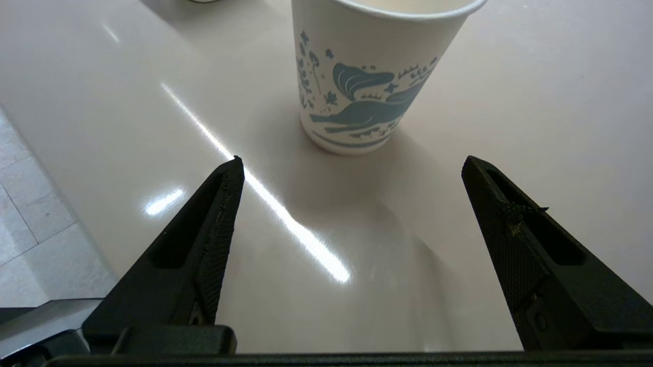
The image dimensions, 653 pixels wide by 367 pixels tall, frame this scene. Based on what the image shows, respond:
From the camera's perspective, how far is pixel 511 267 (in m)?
0.093

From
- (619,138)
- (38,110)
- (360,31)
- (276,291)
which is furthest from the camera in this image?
(619,138)

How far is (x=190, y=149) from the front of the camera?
18.1 centimetres

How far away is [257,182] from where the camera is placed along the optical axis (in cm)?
17.5

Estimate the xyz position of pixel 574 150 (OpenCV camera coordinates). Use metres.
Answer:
(0.158, -0.022, 0.211)

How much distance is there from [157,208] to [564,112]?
0.263 m

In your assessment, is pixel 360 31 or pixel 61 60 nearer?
pixel 360 31

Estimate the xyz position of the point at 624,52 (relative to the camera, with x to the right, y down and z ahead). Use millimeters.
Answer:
(250, -111, 277)

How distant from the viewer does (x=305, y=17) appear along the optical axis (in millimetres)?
117

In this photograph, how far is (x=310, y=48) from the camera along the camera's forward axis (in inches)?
4.95

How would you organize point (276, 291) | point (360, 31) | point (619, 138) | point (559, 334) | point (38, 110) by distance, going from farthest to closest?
point (619, 138) > point (38, 110) > point (276, 291) > point (360, 31) > point (559, 334)

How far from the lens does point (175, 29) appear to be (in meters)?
0.230

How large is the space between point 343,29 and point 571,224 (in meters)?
0.166

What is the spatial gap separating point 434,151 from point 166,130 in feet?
0.508

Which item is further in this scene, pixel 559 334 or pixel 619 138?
pixel 619 138

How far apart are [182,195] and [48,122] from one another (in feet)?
0.294

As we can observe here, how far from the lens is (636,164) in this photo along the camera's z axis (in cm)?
21.0

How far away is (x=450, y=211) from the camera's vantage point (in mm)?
178

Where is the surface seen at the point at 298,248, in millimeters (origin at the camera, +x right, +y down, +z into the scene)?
(-14, 30, 158)

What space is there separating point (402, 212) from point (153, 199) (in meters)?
0.126

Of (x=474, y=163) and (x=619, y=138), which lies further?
(x=619, y=138)

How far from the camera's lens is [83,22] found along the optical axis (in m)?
0.223

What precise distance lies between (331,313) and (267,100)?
0.129 meters
